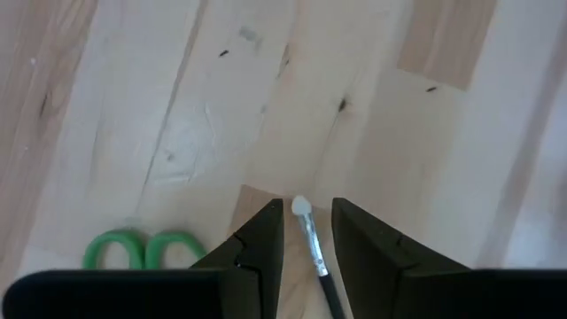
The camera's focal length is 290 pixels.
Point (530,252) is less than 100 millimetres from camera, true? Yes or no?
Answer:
no
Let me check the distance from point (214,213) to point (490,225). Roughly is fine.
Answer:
About 136 millimetres.
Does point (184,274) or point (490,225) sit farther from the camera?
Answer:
Point (490,225) lies farther out.
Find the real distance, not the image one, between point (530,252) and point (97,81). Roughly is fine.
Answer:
Around 226 millimetres, point to point.
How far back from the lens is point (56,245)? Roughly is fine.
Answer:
Its depth is about 133 millimetres.
